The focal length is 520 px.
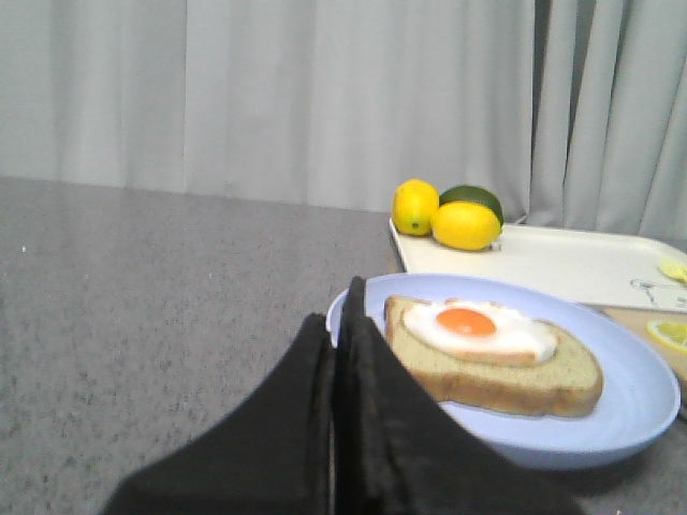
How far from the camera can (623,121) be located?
782 millimetres

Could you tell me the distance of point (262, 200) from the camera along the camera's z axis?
80.0cm

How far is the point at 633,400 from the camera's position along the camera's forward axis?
0.342m

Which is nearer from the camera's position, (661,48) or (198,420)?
(198,420)

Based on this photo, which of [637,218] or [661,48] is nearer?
[661,48]

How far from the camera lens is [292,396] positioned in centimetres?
8.3

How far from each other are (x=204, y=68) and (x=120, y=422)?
1.861 ft

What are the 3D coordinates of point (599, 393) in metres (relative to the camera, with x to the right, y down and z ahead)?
(0.157, 0.099, 0.328)

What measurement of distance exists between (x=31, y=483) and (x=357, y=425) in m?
0.228

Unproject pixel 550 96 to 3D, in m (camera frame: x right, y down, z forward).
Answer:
(0.294, -0.197, 0.758)

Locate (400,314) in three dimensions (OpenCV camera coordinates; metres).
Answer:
(0.041, 0.060, 0.386)

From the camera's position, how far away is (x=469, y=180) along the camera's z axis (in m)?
0.801

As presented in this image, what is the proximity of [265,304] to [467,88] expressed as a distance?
18.83 inches

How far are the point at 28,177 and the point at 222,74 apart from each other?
0.332m

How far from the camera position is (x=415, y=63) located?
0.748 m

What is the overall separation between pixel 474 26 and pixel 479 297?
0.446 meters

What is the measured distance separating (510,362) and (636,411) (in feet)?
0.273

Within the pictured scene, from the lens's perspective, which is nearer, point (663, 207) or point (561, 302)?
point (561, 302)

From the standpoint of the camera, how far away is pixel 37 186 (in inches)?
29.89

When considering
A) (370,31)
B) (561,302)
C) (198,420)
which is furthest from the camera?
(370,31)

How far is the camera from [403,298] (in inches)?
16.47

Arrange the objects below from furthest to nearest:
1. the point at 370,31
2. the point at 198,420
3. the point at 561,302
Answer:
the point at 370,31, the point at 561,302, the point at 198,420

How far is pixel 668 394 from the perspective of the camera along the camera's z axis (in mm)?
318
